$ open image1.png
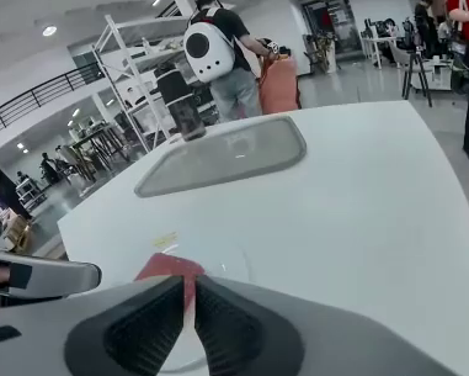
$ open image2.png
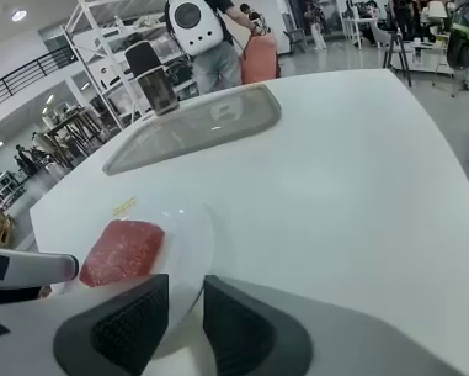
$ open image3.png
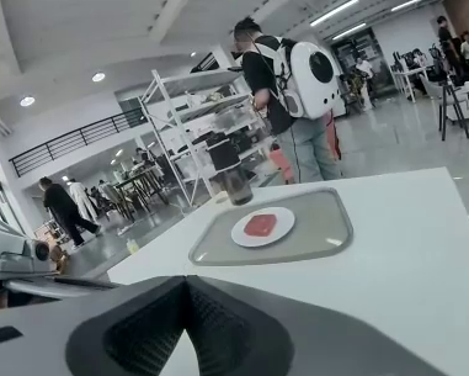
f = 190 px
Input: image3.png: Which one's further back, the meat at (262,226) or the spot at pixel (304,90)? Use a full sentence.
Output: Out of the meat at (262,226) and the spot at pixel (304,90), the one further from the camera is the spot at pixel (304,90).
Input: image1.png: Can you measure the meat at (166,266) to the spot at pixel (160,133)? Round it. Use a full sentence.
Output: A string stretched from the meat at (166,266) to the spot at pixel (160,133) would measure 85 inches.
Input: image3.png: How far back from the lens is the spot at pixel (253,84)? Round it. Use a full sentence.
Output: Measured from the camera, the spot at pixel (253,84) is 44 inches away.
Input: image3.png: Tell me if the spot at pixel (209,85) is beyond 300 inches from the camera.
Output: No
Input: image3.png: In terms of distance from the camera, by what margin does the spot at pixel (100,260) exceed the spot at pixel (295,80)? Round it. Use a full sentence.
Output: The offset in depth of the spot at pixel (100,260) relative to the spot at pixel (295,80) is 35 inches.
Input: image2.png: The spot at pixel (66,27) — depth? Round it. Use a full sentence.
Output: Measured from the camera, the spot at pixel (66,27) is 43 inches away.
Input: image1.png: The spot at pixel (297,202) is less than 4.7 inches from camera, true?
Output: No
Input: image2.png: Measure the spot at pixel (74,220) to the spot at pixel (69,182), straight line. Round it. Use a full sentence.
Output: From the spot at pixel (74,220) to the spot at pixel (69,182) it is 10 inches.
